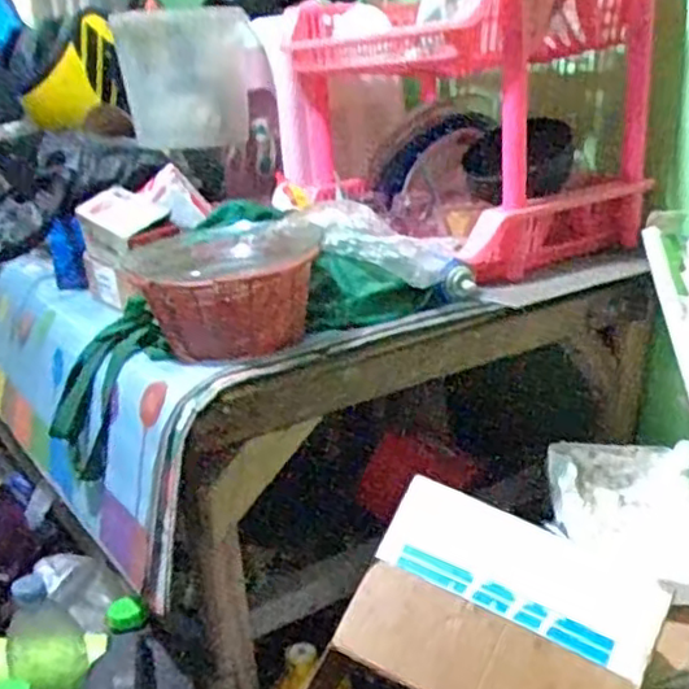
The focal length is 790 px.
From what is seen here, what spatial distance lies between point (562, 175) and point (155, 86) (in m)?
0.612

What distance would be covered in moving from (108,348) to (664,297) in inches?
26.69

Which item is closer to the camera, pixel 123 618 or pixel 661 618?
pixel 661 618

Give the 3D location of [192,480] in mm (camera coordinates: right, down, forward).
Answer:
(-150, 135, 776)

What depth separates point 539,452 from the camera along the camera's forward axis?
112.9 centimetres

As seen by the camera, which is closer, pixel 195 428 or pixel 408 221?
pixel 195 428

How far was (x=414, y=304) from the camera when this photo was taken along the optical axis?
2.935 feet

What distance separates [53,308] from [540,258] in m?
0.668

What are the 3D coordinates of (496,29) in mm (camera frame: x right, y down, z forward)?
(169, -349, 898)

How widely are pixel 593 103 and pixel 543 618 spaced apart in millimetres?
767

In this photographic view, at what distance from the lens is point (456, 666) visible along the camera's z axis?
2.296 ft

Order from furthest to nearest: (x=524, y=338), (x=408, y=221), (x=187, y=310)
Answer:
(x=408, y=221) > (x=524, y=338) > (x=187, y=310)

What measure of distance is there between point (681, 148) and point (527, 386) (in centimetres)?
37.3

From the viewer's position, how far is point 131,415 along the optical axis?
832 millimetres

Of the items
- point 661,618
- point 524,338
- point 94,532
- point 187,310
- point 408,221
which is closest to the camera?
point 661,618

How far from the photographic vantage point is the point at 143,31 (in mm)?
1174

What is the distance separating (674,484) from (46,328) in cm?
88.0

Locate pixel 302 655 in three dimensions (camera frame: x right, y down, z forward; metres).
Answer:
(-0.051, 0.383, 0.947)

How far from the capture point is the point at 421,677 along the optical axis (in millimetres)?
703

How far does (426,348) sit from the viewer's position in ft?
3.096

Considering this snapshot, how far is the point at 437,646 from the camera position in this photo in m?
0.707

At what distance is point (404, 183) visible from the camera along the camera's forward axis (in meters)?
1.178
